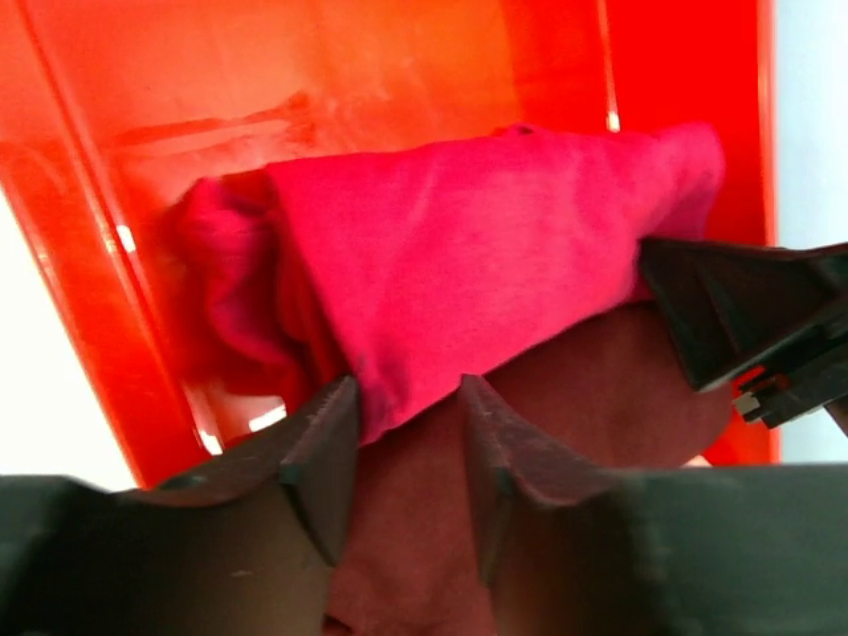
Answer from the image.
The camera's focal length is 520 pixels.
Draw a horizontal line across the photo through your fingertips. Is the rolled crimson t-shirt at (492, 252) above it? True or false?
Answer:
true
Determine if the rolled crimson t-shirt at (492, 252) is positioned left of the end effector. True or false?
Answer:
false
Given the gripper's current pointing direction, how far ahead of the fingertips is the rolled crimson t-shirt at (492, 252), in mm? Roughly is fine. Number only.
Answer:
49
